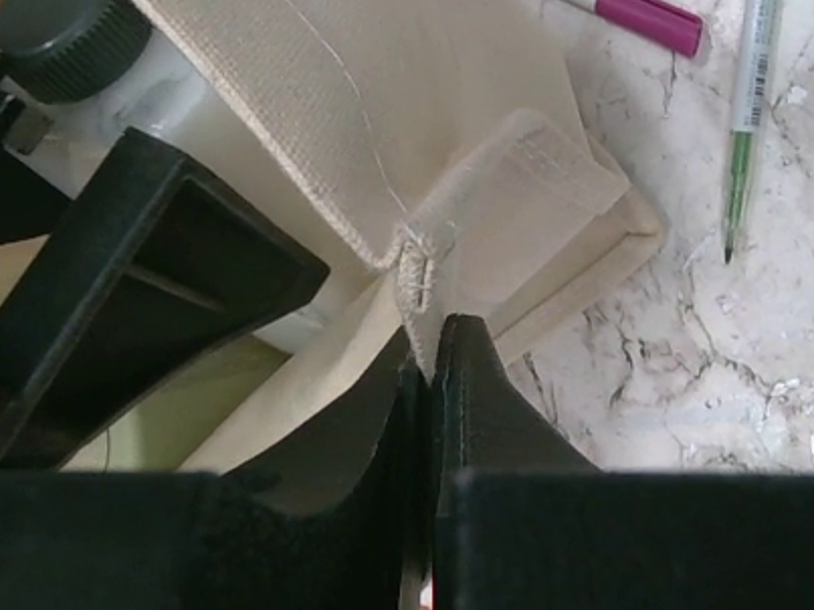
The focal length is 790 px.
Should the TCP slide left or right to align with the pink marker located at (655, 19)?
Right
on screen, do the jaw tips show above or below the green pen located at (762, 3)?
Below
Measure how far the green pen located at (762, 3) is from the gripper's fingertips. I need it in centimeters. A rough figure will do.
19 cm
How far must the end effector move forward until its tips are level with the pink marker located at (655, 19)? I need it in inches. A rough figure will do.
6 in
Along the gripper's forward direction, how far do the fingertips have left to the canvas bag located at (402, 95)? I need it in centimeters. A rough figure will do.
4 cm
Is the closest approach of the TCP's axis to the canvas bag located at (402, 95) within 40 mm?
Yes
